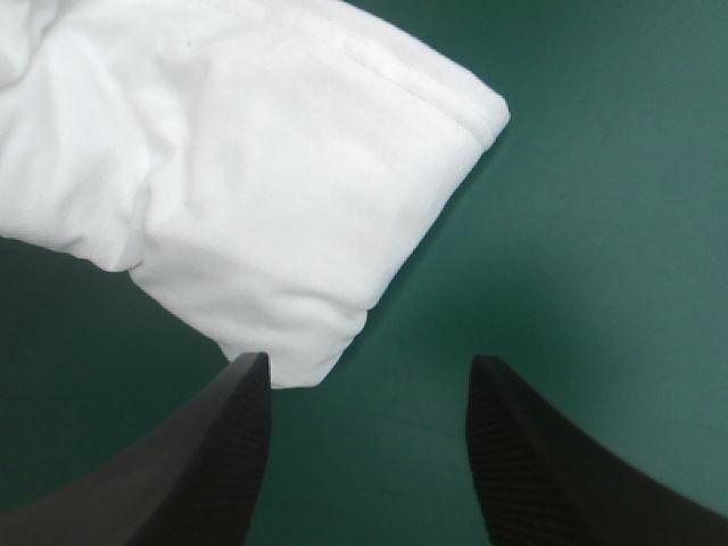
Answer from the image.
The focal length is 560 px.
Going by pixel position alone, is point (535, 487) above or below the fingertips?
Point (535, 487) appears below the fingertips in the photo.
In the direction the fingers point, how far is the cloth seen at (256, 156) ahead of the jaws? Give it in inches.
The cloth is 4.6 inches ahead.
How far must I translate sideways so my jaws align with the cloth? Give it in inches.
Around 1.7 inches to the left.
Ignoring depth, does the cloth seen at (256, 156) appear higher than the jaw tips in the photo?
Yes.
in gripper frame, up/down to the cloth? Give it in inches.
It's 1.1 inches up.
